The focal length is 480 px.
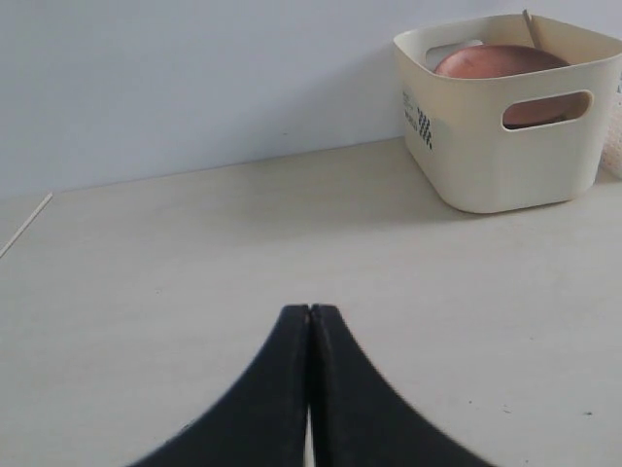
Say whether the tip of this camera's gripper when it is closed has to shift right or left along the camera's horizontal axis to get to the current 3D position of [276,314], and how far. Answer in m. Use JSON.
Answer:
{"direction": "left", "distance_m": 0.029}

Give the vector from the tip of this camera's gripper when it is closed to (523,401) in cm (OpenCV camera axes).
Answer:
(13.2, 8.6, 18.2)

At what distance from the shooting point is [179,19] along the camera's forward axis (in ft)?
1.90

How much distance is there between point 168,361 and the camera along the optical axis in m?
0.38

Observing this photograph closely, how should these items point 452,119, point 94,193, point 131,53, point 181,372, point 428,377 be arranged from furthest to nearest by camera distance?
point 94,193 → point 131,53 → point 452,119 → point 181,372 → point 428,377

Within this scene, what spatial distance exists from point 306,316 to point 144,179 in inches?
24.89

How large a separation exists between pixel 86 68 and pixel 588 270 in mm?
593

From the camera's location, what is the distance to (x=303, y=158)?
66.6cm

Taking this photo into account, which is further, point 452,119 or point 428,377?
point 452,119

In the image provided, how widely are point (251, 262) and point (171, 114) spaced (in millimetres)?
276

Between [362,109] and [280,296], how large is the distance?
0.33 meters

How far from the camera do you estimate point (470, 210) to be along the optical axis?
480 millimetres

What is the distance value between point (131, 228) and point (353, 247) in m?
0.28

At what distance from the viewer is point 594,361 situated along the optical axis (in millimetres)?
318

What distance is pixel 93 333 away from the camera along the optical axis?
0.42m

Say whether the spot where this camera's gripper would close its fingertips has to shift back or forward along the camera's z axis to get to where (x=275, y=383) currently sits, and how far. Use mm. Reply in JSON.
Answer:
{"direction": "back", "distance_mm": 40}

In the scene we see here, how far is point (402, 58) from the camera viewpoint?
534 millimetres

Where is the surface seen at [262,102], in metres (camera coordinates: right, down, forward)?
(-0.061, -0.146, 0.639)

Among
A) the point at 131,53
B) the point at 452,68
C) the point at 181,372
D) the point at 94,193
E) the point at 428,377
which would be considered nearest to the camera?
the point at 428,377

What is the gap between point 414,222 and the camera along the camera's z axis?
1.606 feet

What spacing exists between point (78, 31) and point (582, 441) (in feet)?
2.08

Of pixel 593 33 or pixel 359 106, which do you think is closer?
pixel 593 33

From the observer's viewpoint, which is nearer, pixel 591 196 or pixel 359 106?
pixel 591 196

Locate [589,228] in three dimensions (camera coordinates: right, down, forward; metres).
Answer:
(0.254, 0.015, 0.438)

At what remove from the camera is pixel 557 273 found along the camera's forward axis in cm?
39.4

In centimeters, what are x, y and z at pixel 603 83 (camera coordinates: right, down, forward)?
(24.8, -10.8, 40.8)

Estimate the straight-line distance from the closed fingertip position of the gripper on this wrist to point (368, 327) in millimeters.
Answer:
266
